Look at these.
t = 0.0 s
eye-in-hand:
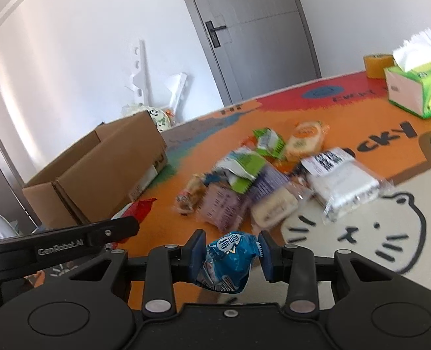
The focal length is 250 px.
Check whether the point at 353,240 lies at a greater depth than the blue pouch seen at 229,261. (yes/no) yes
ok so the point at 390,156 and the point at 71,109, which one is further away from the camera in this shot the point at 71,109
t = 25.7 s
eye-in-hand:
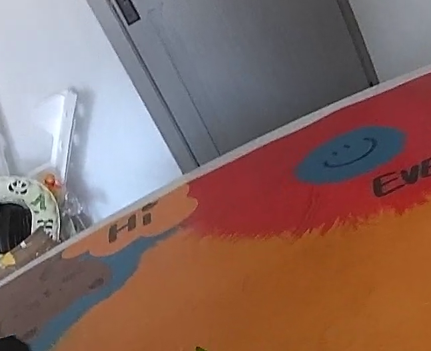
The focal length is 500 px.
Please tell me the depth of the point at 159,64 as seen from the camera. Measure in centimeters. 183.4 centimetres
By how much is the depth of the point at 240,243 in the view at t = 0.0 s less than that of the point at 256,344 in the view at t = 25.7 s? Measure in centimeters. 12.7 centimetres
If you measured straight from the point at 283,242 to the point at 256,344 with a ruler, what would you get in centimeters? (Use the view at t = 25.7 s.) 9.1 centimetres
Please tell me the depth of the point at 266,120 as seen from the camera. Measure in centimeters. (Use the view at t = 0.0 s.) 43.3 centimetres
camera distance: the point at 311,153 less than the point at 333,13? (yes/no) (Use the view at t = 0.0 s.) yes
